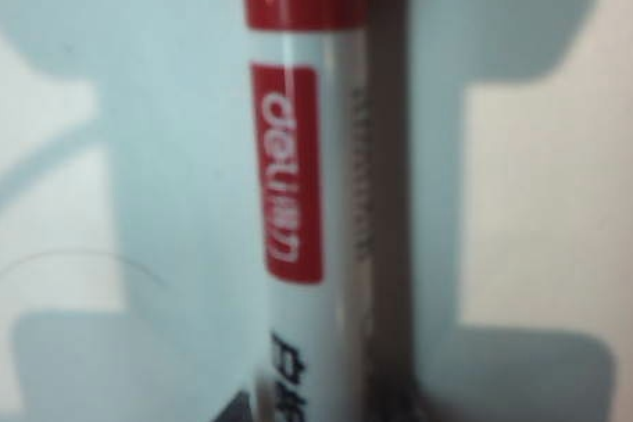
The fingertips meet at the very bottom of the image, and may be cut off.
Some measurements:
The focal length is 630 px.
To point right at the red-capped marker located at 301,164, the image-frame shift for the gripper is up.
